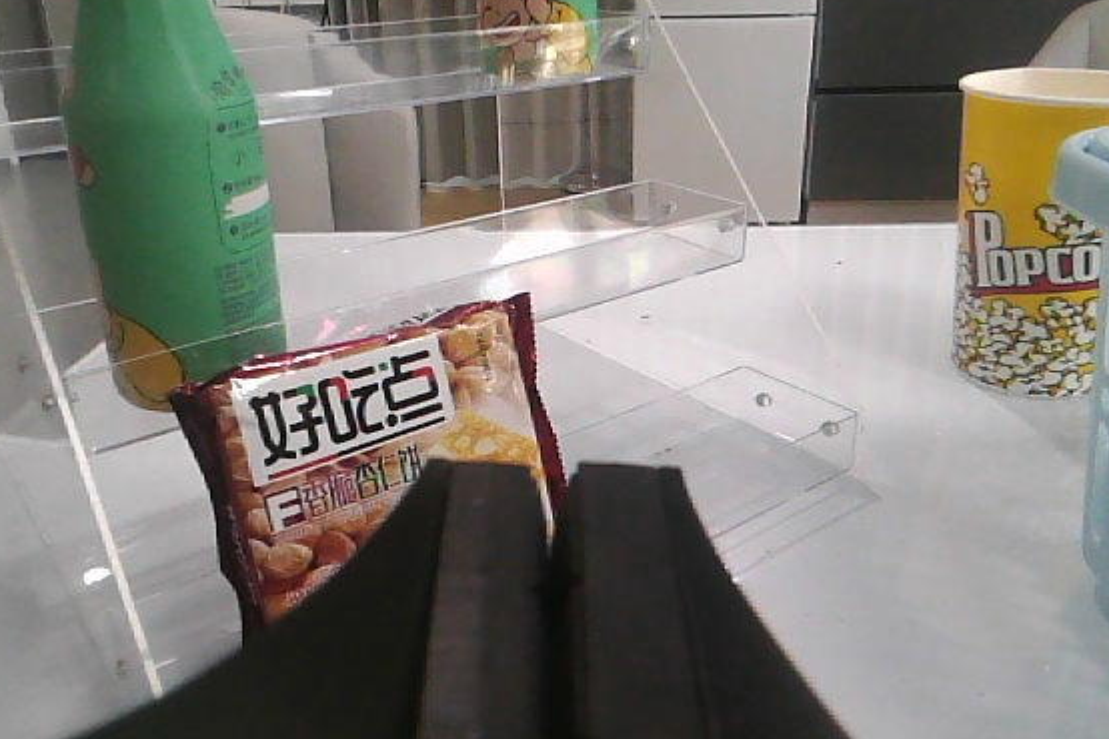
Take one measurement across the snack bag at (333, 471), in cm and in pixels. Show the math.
Actual span: about 13.1 cm
Opposite edges: (213, 506), (542, 411)
Span in pixels = sqrt((542 - 213)^2 + (506 - 411)^2) = 342 px
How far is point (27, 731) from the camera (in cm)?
35.4
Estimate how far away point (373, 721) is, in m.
0.069
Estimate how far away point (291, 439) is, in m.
0.338
